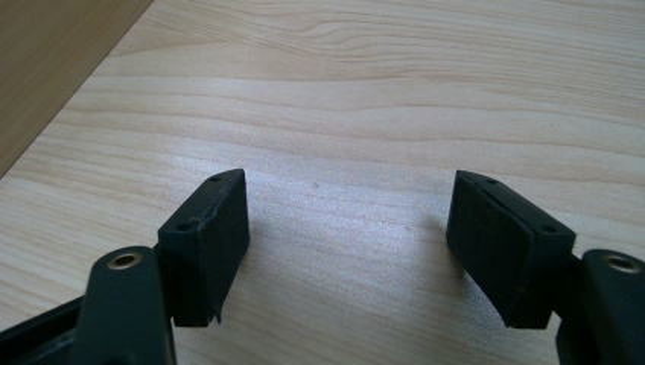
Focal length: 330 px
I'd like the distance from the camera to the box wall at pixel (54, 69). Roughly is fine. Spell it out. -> Five inches.
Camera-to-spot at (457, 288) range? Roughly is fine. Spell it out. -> Four inches.
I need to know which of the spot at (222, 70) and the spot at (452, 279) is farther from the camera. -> The spot at (222, 70).
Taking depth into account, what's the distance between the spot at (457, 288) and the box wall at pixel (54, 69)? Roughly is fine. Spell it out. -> Six inches.
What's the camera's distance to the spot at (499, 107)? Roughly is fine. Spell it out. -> Five inches.
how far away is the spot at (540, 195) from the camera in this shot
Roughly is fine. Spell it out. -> Four inches.
